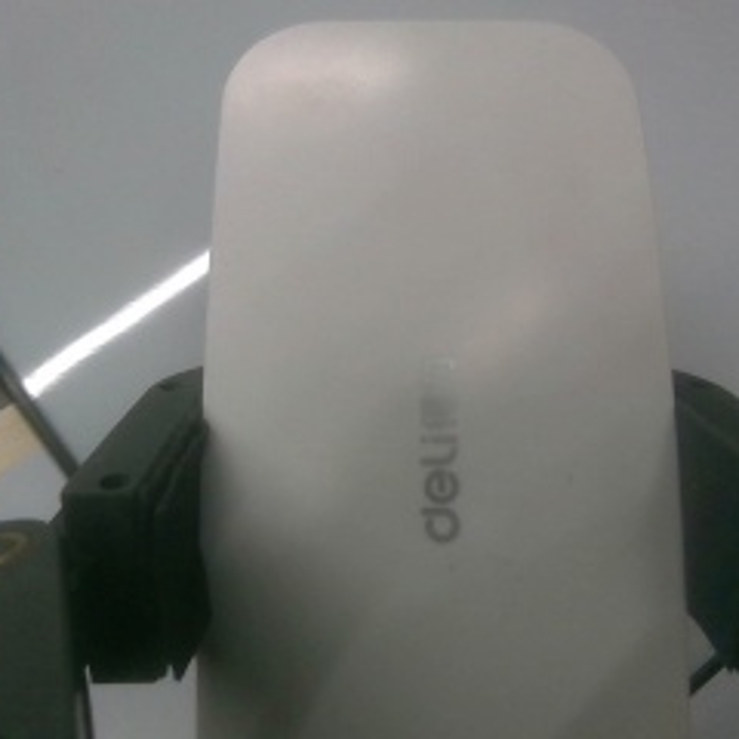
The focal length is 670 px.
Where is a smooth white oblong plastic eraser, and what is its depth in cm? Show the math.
Position in the image: (441, 524)
Endpoints: (207, 380), (669, 380)
Apparent size = 669 − 207 = 462 px
Actual size ≈ 5.8 cm
Depth = focal length × actual size / apparent size = 670 × 5.8 / 462 = 8.4 cm
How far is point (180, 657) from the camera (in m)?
0.074
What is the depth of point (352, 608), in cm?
7.8
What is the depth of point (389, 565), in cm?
7.9
